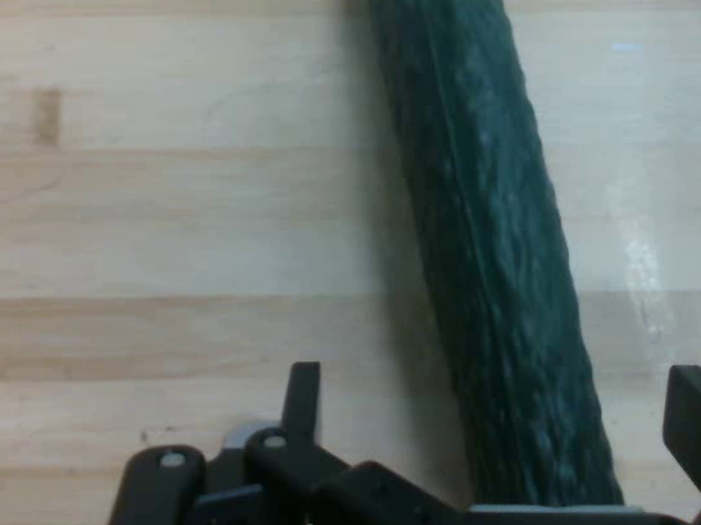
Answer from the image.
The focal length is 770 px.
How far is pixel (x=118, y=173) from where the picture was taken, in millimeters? about 241 millimetres
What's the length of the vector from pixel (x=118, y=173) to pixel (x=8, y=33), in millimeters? about 63 millimetres
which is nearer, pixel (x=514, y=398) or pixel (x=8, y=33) pixel (x=514, y=398)
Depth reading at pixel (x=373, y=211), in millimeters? about 236 millimetres
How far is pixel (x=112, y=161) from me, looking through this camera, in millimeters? about 242 millimetres
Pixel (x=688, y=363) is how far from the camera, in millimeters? about 224 millimetres
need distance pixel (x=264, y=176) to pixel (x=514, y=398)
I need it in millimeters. about 104 millimetres
